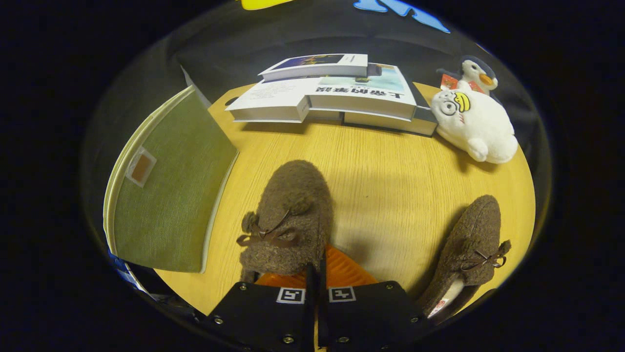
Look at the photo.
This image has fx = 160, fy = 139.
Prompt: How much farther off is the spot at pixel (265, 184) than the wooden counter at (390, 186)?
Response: Approx. 0.035 m

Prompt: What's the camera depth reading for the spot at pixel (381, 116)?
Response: Approx. 0.210 m

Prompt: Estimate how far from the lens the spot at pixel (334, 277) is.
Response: Approx. 0.084 m

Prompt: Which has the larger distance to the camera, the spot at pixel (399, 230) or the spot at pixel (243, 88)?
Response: The spot at pixel (243, 88)

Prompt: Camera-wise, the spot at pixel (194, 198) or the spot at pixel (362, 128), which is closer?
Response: The spot at pixel (194, 198)

